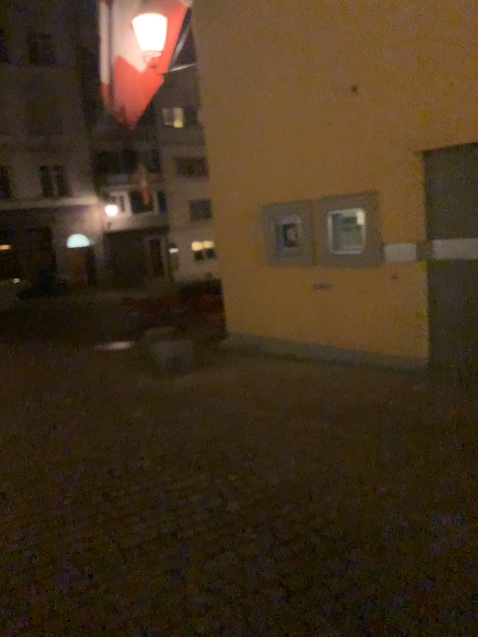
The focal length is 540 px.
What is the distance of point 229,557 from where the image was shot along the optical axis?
99.2 inches

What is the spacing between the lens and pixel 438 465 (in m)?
3.28

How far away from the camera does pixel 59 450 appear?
4.09 metres

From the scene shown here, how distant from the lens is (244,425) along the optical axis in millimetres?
4289

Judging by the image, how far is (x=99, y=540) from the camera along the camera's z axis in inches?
109

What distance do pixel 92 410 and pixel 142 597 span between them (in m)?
2.89

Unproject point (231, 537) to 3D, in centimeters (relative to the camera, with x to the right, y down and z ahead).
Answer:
(-3, 113, 268)

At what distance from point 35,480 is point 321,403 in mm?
2365

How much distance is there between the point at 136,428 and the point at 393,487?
2.19 meters

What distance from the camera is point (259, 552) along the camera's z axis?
2.54 meters

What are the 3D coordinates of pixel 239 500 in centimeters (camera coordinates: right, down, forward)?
(1, 107, 306)

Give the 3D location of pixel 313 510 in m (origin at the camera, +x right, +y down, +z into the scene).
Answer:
(0.41, 1.07, 2.89)

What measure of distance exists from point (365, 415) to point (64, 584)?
2.61 m

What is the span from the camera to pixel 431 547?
8.11 ft

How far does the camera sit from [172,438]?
4133 mm

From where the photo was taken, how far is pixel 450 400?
4.29m
